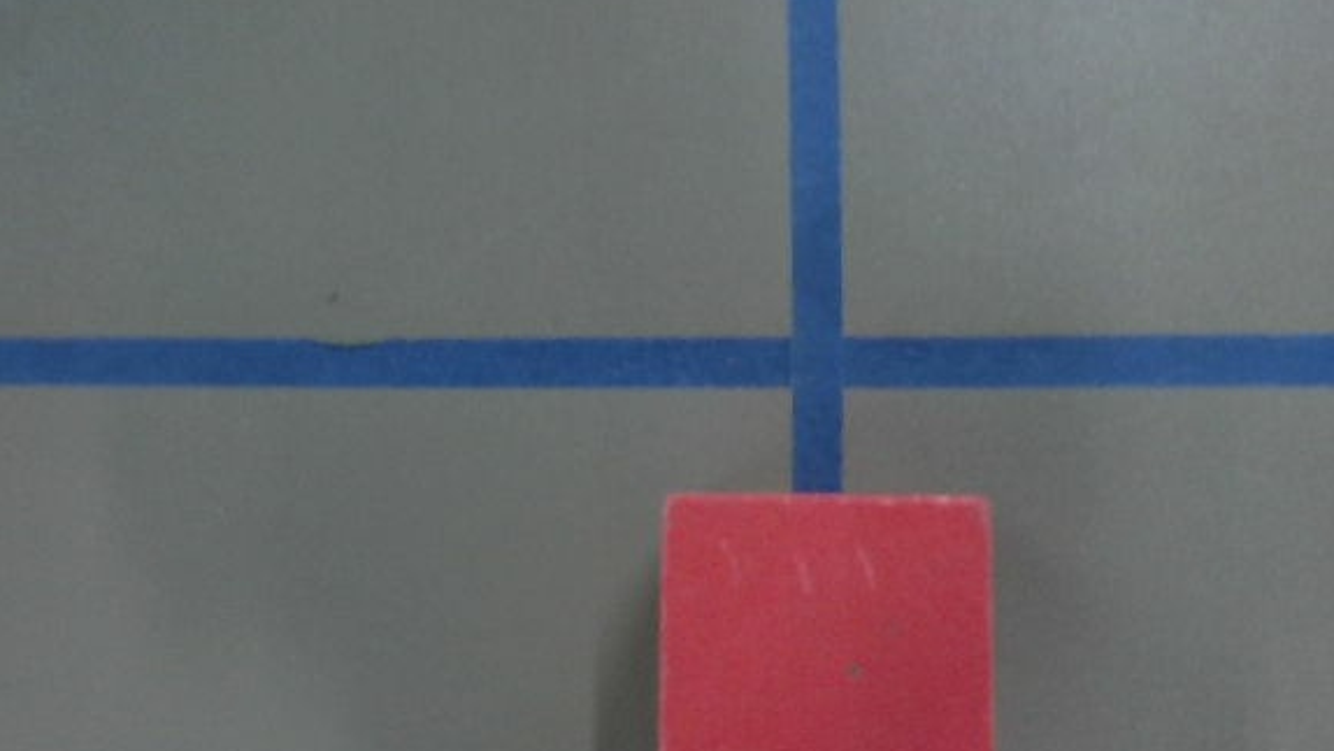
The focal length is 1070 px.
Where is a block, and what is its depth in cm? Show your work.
Pixel: (826, 687)
Edges: (663, 670), (991, 670)
Size in pixels = 991 − 663 = 328 px
True size ≈ 4.9 cm
Depth = focal length × true size ÷ size in pixels = 1070 × 4.9 ÷ 328 = 16.0 cm
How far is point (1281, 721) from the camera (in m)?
0.201
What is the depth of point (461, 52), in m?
0.222
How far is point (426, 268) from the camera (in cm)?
22.0
